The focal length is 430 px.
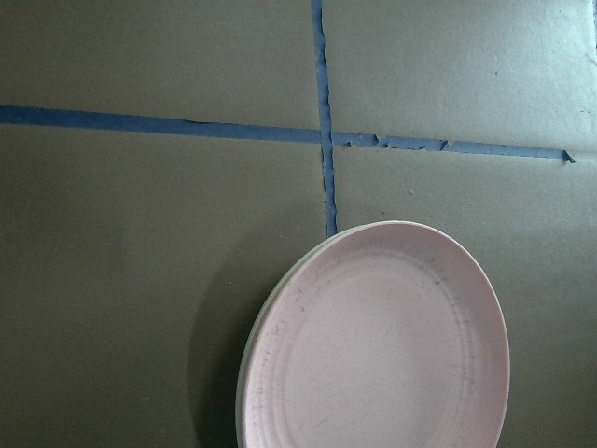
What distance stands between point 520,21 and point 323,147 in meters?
0.284

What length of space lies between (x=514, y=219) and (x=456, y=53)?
168 millimetres

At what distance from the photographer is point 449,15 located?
1.294 feet

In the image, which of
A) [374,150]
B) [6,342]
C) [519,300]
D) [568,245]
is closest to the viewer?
[6,342]

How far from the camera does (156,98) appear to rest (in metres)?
0.269

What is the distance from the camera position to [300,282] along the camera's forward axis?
10.95 inches

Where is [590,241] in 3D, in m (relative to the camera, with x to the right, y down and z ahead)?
(0.328, 0.017, 0.485)

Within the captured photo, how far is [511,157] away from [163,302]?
353 mm

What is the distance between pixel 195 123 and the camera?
0.917 feet

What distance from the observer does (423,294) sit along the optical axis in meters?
0.334

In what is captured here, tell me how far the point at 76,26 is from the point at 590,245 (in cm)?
53.1

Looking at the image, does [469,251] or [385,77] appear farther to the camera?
[469,251]

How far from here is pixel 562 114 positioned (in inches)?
18.54

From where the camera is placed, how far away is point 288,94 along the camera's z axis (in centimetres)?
31.2

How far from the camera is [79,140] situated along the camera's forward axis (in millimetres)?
248

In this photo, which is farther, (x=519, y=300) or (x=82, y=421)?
(x=519, y=300)

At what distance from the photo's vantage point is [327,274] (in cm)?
29.3

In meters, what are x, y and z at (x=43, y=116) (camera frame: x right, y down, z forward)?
(-0.142, -0.061, 0.240)

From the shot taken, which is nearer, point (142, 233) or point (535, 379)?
point (142, 233)

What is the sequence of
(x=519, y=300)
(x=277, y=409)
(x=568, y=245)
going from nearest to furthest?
(x=277, y=409) < (x=519, y=300) < (x=568, y=245)

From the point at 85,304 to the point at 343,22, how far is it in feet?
0.894

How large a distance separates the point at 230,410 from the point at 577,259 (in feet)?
1.336

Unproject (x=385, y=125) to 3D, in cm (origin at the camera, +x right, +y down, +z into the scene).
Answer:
(7.1, -8.2, 35.3)
